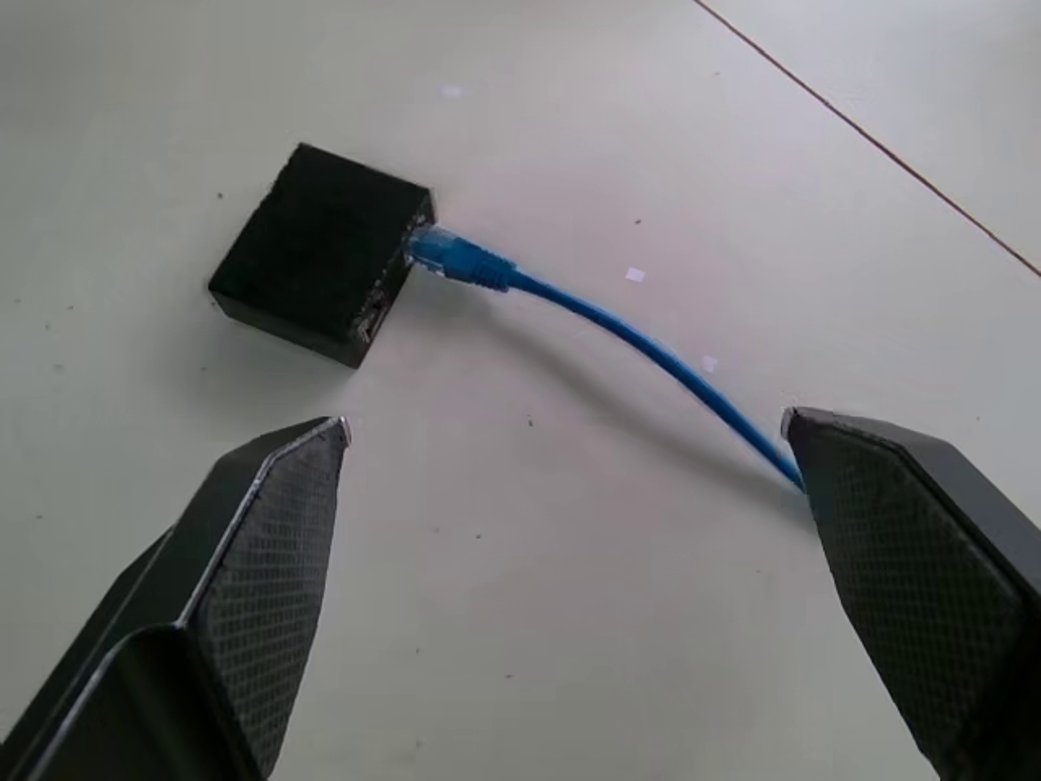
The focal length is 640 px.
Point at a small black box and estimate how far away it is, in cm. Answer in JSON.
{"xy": [313, 272], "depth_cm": 18.5}
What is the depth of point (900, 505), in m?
0.073
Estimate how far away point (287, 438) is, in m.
0.084
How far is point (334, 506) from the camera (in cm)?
9.6
